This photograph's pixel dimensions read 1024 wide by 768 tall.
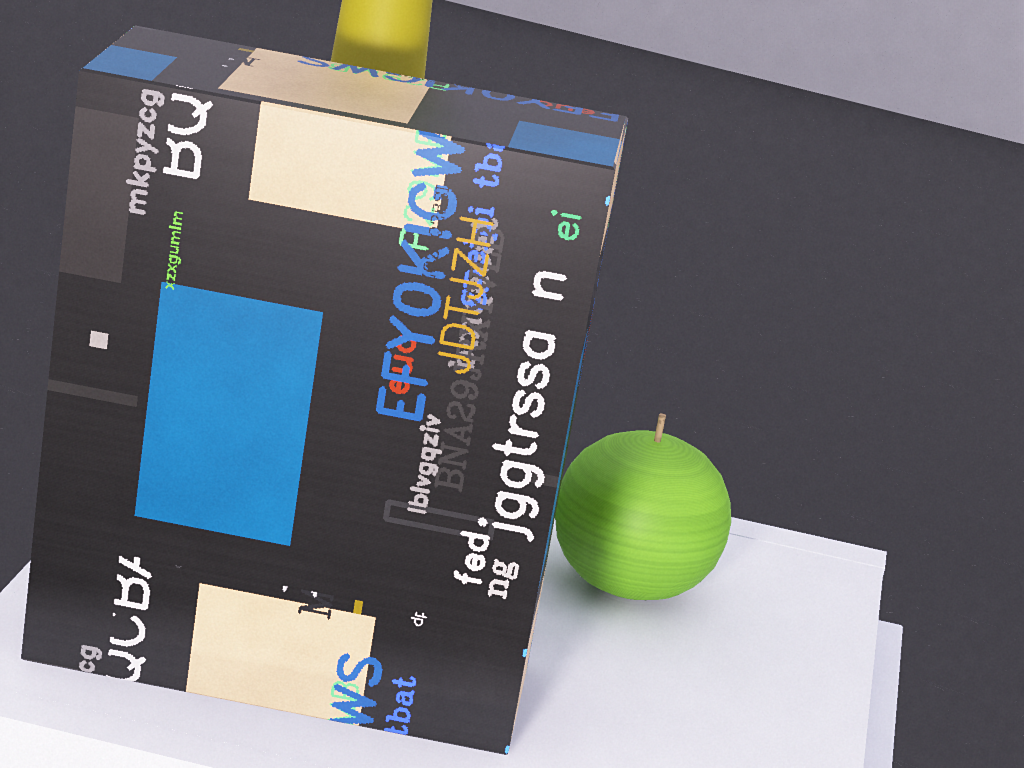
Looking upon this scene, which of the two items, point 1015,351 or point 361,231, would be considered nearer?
point 361,231

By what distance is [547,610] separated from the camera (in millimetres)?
859

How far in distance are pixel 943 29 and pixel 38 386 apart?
2201 mm

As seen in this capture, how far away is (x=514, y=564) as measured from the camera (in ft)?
2.41

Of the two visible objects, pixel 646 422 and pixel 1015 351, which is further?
pixel 1015 351

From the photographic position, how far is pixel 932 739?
209.8cm

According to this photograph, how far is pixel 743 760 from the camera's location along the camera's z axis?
30.72 inches

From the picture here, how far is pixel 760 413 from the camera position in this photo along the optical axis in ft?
9.10

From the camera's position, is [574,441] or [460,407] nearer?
[460,407]

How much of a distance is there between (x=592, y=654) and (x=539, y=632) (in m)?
0.02

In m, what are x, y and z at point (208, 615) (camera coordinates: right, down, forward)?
(-0.094, 0.072, 0.752)

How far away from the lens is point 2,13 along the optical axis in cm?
391.9

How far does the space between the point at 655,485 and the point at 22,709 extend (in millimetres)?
237

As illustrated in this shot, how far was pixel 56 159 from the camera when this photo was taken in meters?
3.24

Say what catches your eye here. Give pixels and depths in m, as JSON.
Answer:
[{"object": "box", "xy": [313, 382], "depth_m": 0.722}]

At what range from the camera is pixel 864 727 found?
0.81 m

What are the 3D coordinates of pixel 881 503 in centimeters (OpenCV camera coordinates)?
(39.4, 12.7, 258.0)

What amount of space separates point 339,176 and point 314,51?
3367mm
